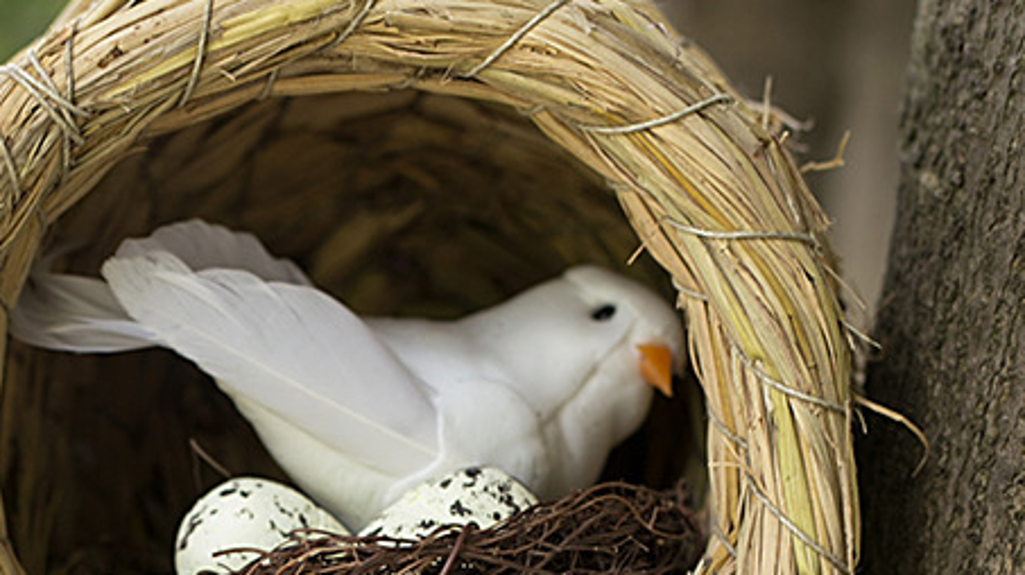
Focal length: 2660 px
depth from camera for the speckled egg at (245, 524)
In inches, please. The depth is 18.2 inches.
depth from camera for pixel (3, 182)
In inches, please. The depth is 16.8 inches.
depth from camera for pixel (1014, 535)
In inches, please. The depth is 15.9 inches.
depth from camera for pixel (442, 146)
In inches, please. The depth is 20.4 inches.
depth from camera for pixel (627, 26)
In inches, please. The depth is 16.2 inches.
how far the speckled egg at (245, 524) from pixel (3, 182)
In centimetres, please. About 7.7 centimetres apart.
